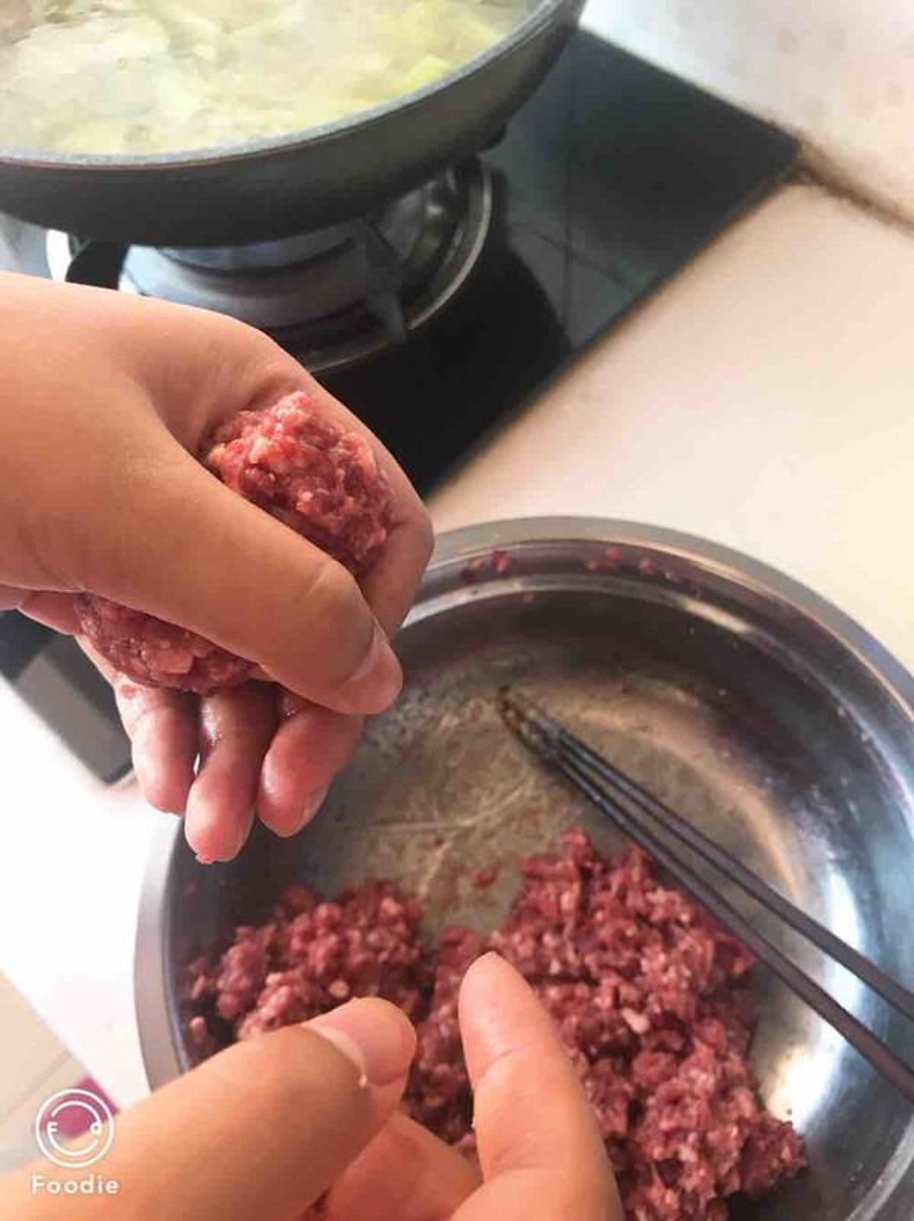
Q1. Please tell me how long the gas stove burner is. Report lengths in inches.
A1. 7.1 in.

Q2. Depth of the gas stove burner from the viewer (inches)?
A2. 28.9 in.

